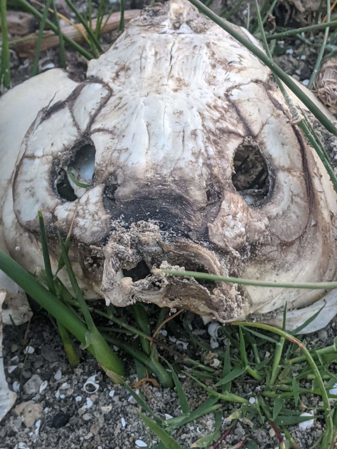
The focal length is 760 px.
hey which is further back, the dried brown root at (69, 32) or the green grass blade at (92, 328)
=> dried brown root
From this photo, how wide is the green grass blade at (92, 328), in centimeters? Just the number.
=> 0.5
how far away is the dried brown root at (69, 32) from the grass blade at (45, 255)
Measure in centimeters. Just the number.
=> 21.5
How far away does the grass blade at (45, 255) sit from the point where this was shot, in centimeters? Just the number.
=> 28.8
